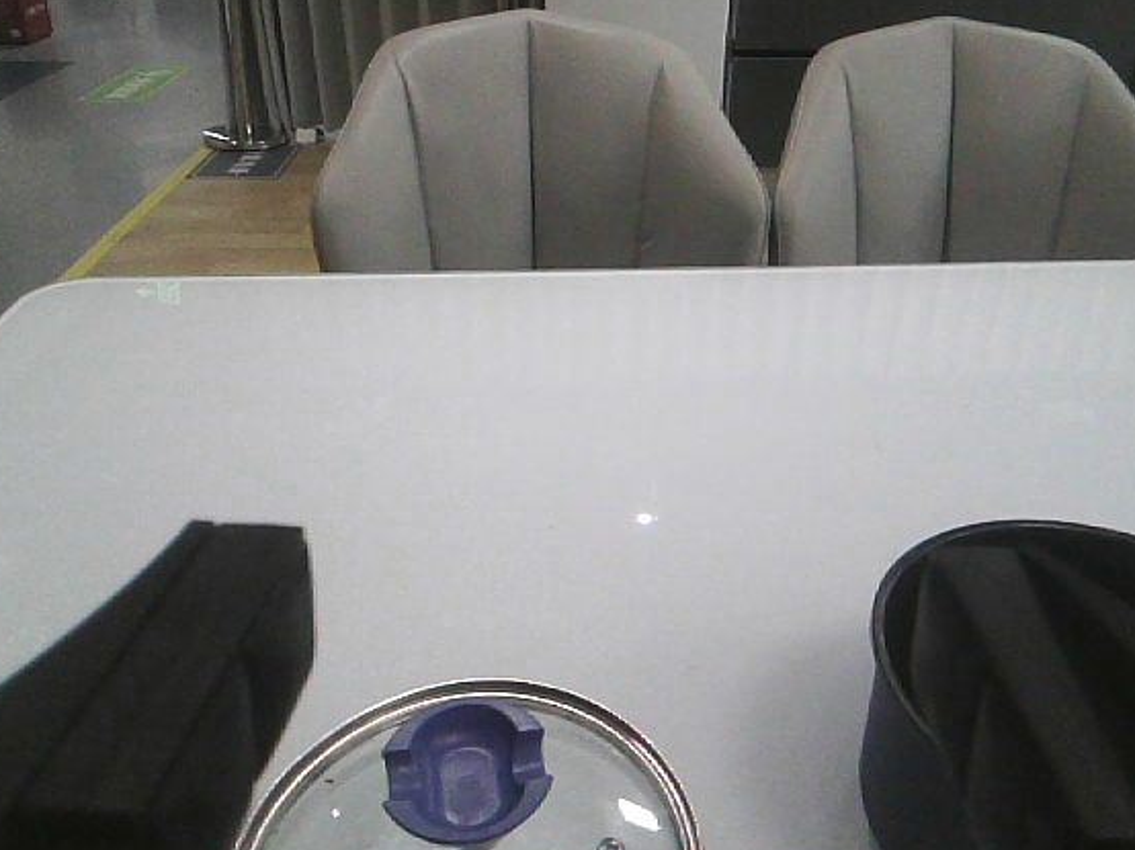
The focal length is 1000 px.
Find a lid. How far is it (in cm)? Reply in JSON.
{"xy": [472, 791], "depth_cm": 34.8}
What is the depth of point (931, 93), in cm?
119.1
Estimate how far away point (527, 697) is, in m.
0.442
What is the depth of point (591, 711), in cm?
43.8
